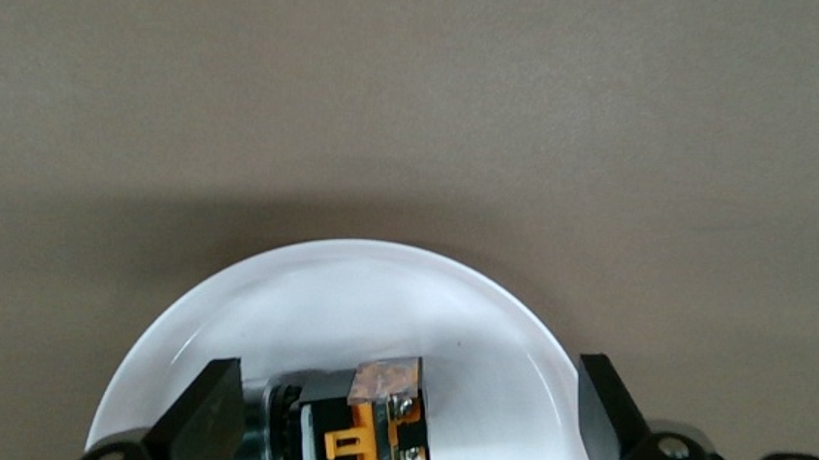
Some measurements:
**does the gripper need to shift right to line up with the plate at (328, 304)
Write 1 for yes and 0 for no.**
0

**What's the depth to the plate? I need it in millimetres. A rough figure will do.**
212 mm

